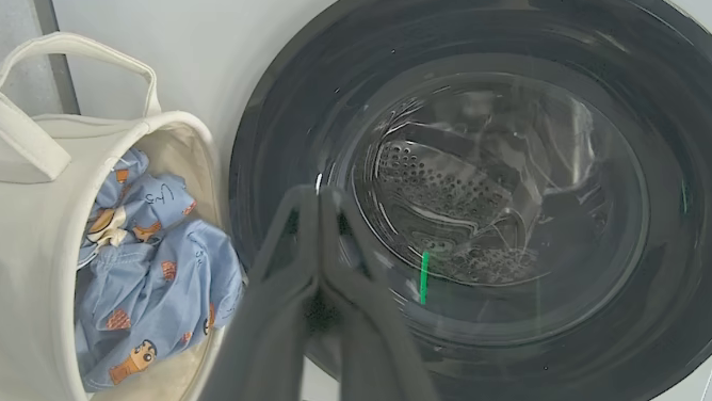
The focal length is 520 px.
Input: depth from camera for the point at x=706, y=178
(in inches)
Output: ~17.3 in.
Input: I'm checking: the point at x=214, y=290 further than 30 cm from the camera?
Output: Yes.
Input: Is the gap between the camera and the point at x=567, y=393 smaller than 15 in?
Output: No.
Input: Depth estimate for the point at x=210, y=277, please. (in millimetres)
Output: ~542 mm.
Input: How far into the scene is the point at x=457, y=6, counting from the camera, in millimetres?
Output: ~408 mm.
